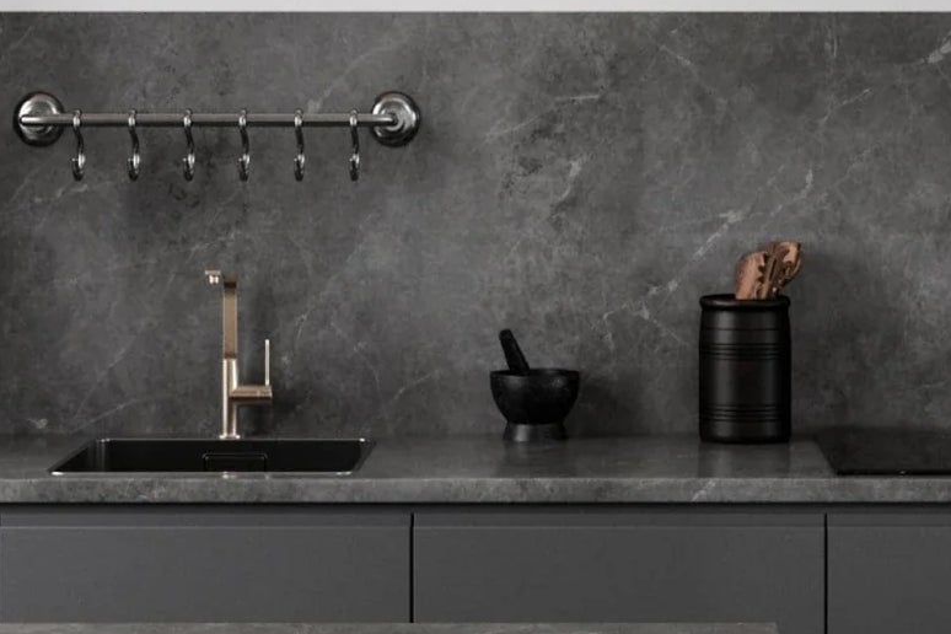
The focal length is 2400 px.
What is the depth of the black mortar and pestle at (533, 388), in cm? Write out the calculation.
Edges: (508, 327), (508, 439)
True size ~ 20.0 cm
Size in the image = 439 - 327 = 112 px
Depth = focal length * true size / size in the image = 2400 * 20.0 / 112 = 428.6 cm
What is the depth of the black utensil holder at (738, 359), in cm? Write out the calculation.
Edges: (731, 293), (730, 444)
True size ~ 26.9 cm
Size in the image = sqrt((731 - 730)**2 + (444 - 293)**2) = 151 px
Depth = focal length * true size / size in the image = 2400 * 26.9 / 151 = 427.5 cm
